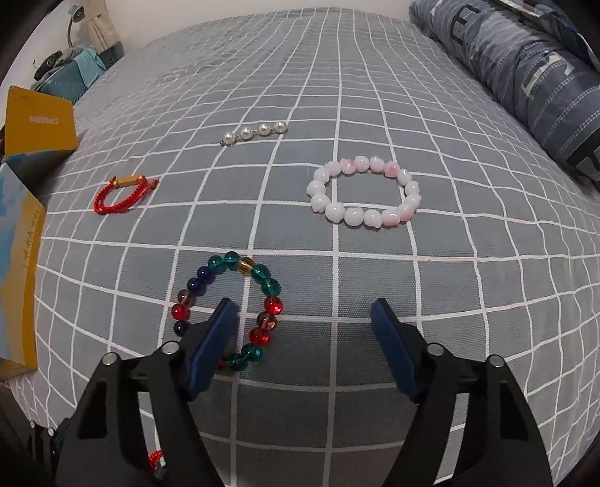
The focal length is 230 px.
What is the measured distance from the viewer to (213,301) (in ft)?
0.396

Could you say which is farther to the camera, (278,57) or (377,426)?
(278,57)

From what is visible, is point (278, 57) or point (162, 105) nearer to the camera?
point (162, 105)

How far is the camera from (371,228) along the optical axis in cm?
14.0

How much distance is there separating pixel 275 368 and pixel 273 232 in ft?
0.259

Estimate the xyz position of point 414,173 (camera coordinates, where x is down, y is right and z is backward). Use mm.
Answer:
(-56, 87, -165)

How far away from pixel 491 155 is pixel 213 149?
0.295 metres

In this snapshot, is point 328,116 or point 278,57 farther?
point 278,57

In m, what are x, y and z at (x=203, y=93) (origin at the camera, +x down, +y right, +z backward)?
(-0.229, -0.156, -0.272)

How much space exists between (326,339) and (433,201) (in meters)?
0.123

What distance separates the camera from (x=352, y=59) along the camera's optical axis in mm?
351

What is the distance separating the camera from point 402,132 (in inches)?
7.78

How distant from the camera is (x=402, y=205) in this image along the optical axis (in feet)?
0.464

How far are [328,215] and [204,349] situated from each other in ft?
0.336

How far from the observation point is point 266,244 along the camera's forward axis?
13.6 centimetres

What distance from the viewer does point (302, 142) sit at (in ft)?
0.607

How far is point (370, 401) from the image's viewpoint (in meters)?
0.094
